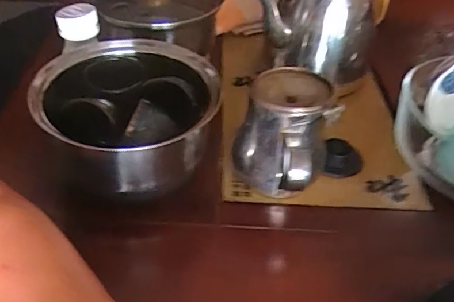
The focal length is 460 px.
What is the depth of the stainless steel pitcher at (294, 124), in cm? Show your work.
Edges: (305, 68), (261, 193)
True size ≈ 11.9 cm
Size in pixels = sqrt((305 - 261)^2 + (193 - 68)^2) = 133 px
Distance = focal length * true size / size in pixels = 460 * 11.9 / 133 = 41.2 cm
